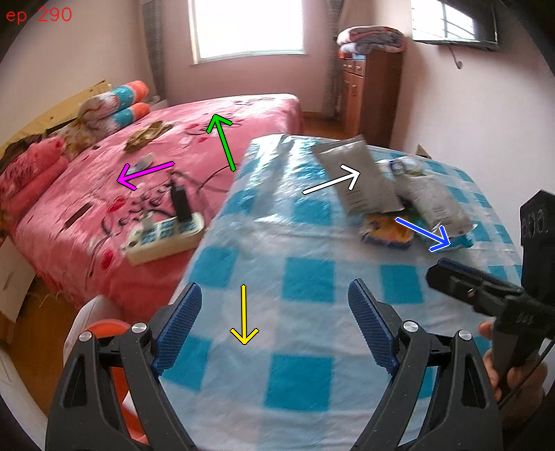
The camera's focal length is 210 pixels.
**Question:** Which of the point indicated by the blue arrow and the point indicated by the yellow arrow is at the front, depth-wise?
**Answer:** The point indicated by the yellow arrow

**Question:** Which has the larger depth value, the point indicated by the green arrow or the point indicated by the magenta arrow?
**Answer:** The point indicated by the green arrow

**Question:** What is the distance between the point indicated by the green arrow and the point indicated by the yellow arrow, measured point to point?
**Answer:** ~1.179 m

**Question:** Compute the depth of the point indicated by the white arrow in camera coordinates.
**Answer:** ~0.278 m

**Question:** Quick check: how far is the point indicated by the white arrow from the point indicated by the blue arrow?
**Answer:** ~0.164 m

